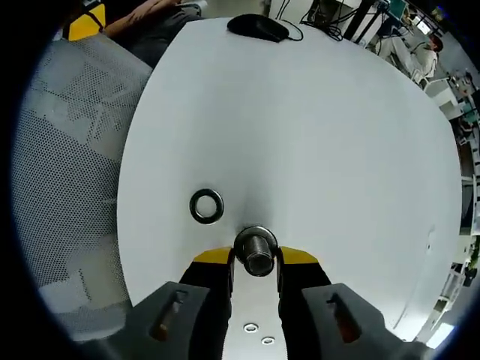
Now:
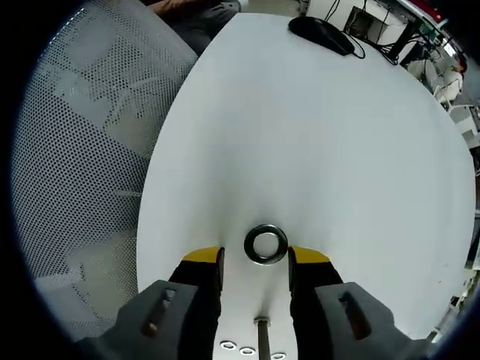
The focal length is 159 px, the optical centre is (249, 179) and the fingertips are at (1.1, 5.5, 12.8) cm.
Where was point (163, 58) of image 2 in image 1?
[126, 77]
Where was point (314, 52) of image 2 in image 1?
[251, 46]
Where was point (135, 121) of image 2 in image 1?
[114, 134]
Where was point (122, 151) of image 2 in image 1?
[106, 163]
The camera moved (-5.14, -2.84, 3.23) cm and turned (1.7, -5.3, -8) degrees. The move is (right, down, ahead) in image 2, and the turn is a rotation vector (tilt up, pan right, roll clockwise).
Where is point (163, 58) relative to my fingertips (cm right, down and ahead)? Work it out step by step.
Same point in image 1: (126, 77)
Lens distortion: too large to triangulate
Depth by eye ~ 13.3 cm
Right of the camera ~ -10.8 cm
Down from the camera ~ -15.2 cm
Offset = (right, down, depth) - fingertips = (-10.8, -15.2, 13.3) - (1.1, 5.5, 12.8) = (-11.9, -20.7, 0.5) cm
Is that point where the fingertips would close? no
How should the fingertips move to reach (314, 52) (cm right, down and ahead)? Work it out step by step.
Same point in image 1: (251, 46)
Lens distortion: too large to triangulate
Depth by eye ~ 16.1 cm
Right of the camera ~ 9.6 cm
Down from the camera ~ -18.5 cm
Offset = (right, down, depth) - fingertips = (9.6, -18.5, 16.1) - (1.1, 5.5, 12.8) = (8.5, -24.0, 3.3) cm
Is that point where the fingertips would close? no
